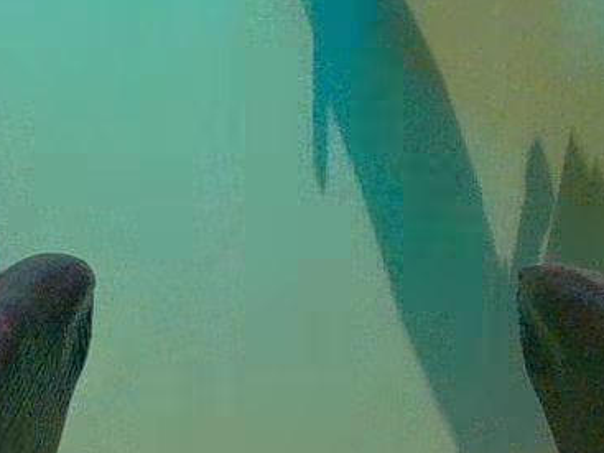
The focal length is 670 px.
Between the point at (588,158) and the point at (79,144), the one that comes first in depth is the point at (79,144).
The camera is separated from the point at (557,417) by 4 inches.
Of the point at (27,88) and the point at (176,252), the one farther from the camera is the point at (176,252).
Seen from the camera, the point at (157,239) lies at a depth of 9 inches.
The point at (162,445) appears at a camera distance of 10 inches.
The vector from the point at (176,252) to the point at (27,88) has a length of 3 inches.
